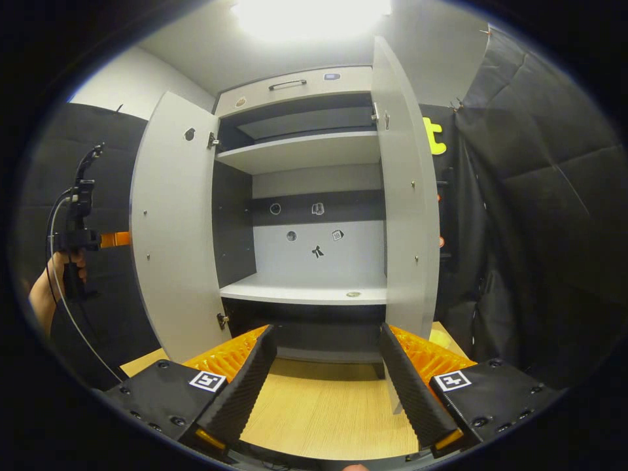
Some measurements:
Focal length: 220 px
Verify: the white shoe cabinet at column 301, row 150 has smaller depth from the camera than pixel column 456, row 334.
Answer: yep
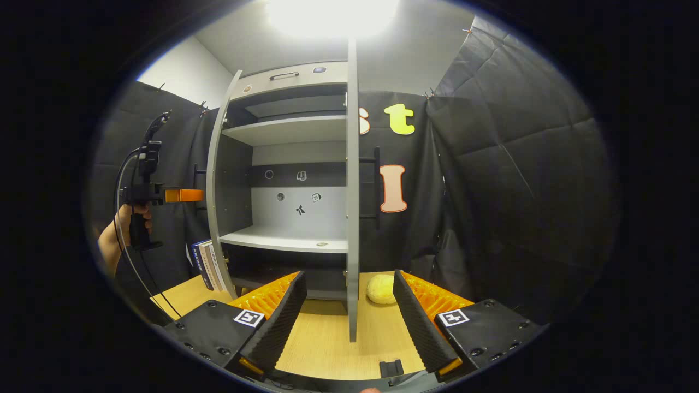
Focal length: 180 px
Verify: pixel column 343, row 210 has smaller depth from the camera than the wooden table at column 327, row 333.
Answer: nope
